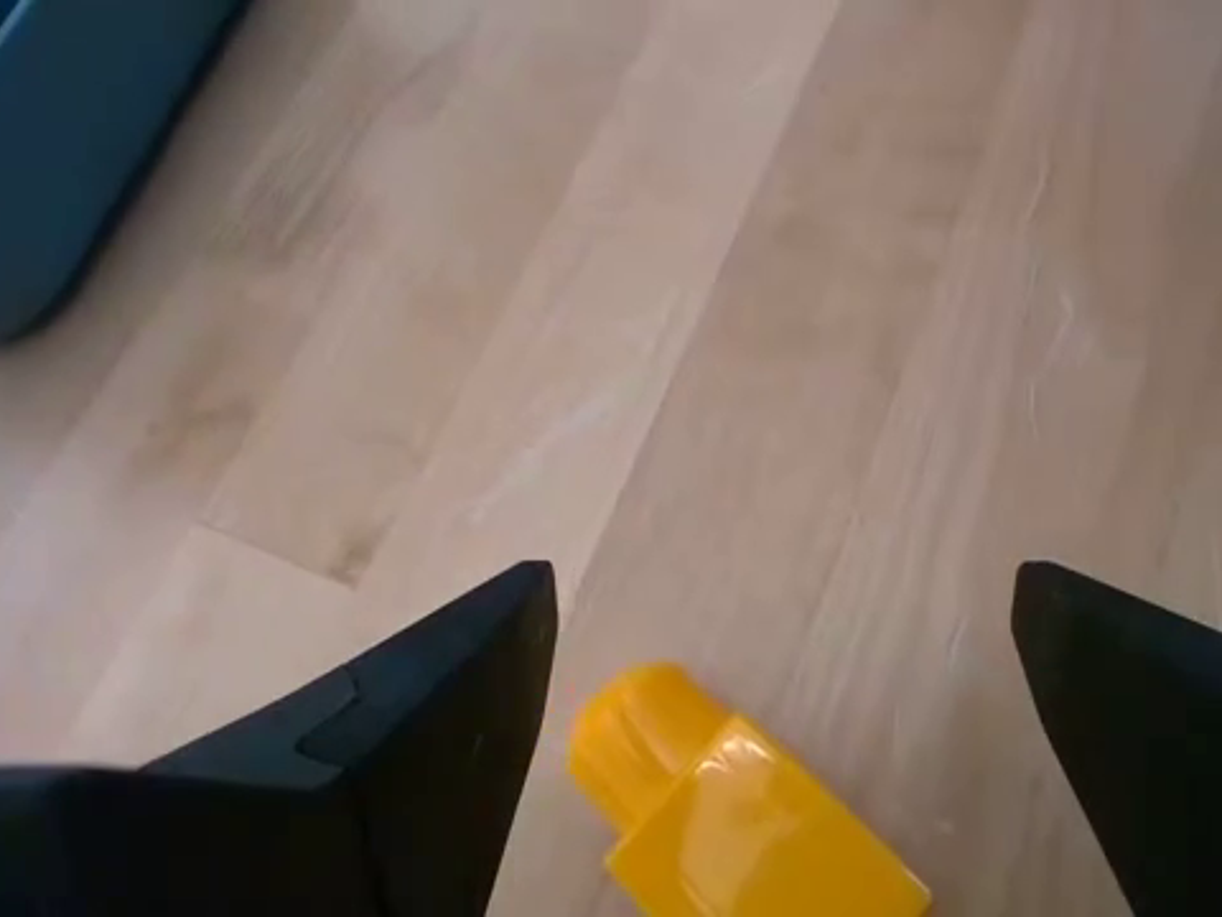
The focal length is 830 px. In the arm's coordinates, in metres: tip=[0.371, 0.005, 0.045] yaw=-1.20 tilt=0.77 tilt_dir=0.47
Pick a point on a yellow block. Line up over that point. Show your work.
Yellow block: at (737, 816)
Going straight down, the gripper lands at: (786, 678)
Offset right in the image: about -0.008 m
Offset up in the image: about -0.025 m
Image right, in the arm's axes = (cos(yaw), sin(yaw)) = (cos(-1.20), sin(-1.20)) = (0.362, -0.932)
Image up, in the arm's axes = (-sin(yaw), cos(yaw)) = (0.932, 0.362)
Move = offset right * image right + offset up * image up = -0.008 * (0.362, -0.932) + (-0.025) * (0.932, 0.362) = (-0.026, -0.002) m
Goal = tip + move = (0.371, 0.005) + (-0.026, -0.002) = (0.345, 0.003) m
Length of the move = sqrt((-0.026)^2 + (-0.002)^2) = 0.026 m
Lined up before the move (within 0.02 m)? 0.026 >= 0.02, so no
